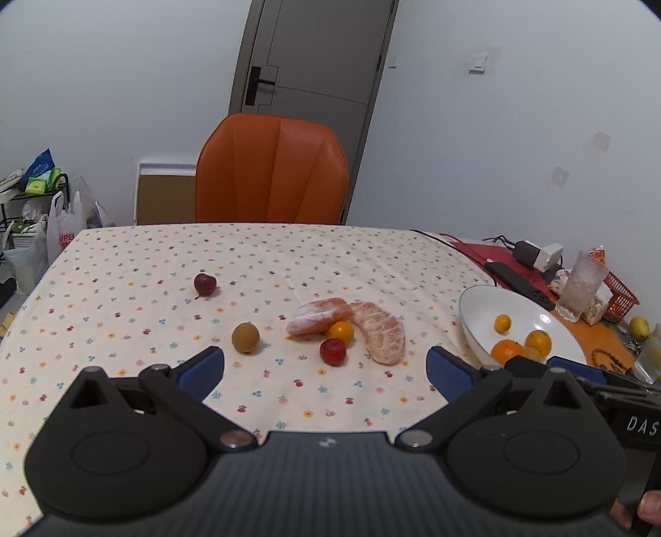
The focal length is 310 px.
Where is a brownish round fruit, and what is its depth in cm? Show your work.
Location: (245, 338)
Edge pixels: (231, 337), (260, 337)
Size in pixels = 260 - 231 = 29 px
Actual size: about 2.6 cm
Distance = focal length * actual size / size in pixels = 310 * 2.6 / 29 = 27.8 cm
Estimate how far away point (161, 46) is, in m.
1.14
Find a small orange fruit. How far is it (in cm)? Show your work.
Location: (341, 331)
Edge pixels: (331, 326), (354, 337)
Size in pixels = sqrt((354 - 331)^2 + (337 - 326)^2) = 25 px
Actual size: about 2.5 cm
Distance = focal length * actual size / size in pixels = 310 * 2.5 / 25 = 31.0 cm
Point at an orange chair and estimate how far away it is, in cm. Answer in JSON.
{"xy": [271, 172], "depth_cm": 95.9}
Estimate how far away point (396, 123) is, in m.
1.56
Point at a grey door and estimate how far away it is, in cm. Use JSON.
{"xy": [314, 54], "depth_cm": 146.9}
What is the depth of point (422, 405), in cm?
25.2
